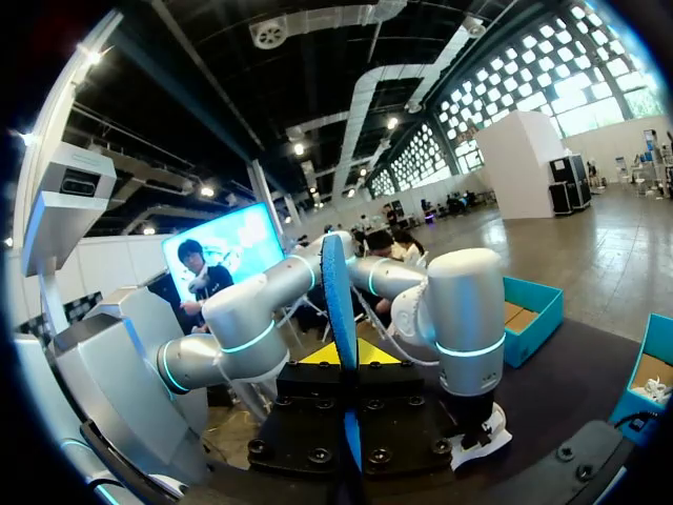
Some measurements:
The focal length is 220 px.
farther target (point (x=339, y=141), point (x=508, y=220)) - Point (x=339, y=141).
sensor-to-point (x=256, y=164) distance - 6.22 m.
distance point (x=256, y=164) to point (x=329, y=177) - 2.78 m.
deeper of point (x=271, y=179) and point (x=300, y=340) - Point (x=271, y=179).
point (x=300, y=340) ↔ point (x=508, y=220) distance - 5.89 m.
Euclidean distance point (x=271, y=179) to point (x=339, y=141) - 2.74 m.
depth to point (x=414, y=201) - 7.76 m.
